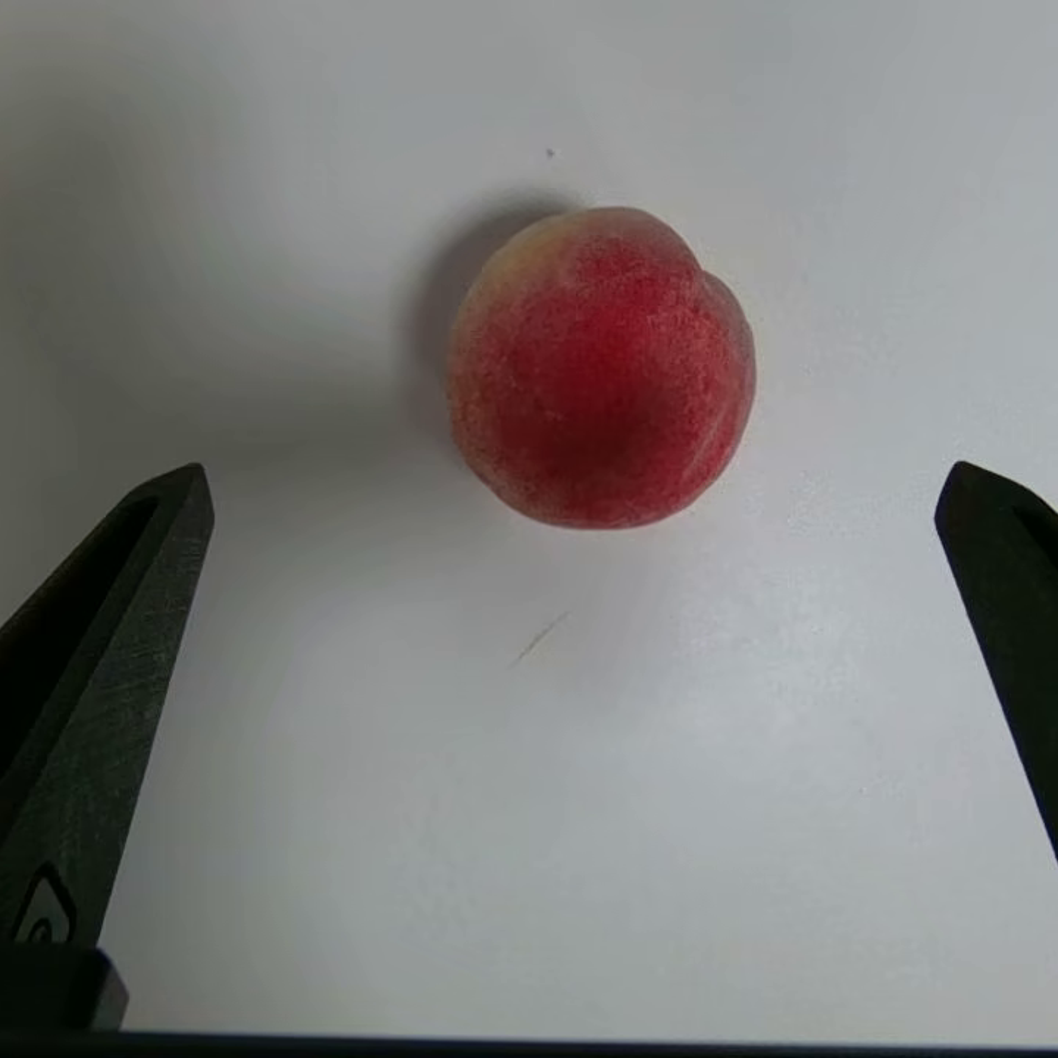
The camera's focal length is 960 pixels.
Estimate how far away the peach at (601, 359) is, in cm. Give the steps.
Physical size ≈ 6.9 cm
Opposite edges: (601, 209), (601, 528)
Size in pixels = 528 - 209 = 319 px
Distance from the camera = focal length · physical size / size in pixels = 960 · 6.9 / 319 = 20.8 cm
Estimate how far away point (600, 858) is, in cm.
27.9
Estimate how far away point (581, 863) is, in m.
0.278
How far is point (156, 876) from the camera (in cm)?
27.5
